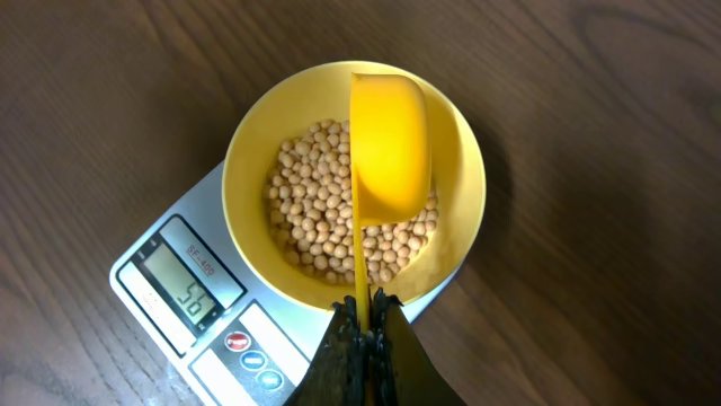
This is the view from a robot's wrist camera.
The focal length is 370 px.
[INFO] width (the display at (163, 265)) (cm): 1.8
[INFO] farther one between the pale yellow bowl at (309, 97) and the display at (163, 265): display
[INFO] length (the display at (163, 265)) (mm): 51
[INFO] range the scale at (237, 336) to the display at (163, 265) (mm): 63
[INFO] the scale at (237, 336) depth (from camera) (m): 0.211
